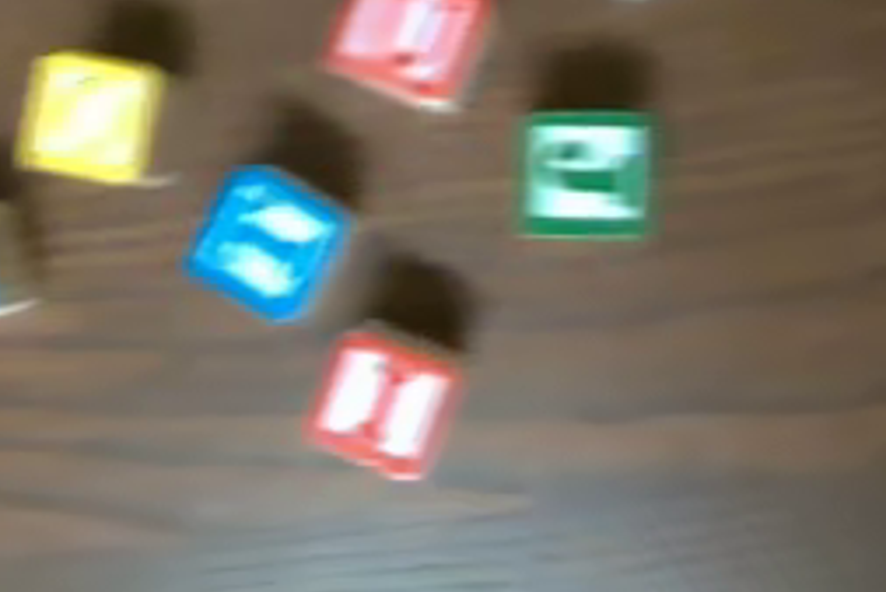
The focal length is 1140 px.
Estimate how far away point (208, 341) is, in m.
0.317
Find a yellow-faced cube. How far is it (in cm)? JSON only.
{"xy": [96, 92], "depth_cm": 29.0}
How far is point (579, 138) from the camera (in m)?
0.273
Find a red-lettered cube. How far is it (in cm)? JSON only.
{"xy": [407, 40], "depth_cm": 27.8}
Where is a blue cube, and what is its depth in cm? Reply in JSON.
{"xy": [274, 229], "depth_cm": 28.3}
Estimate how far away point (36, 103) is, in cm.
29.1
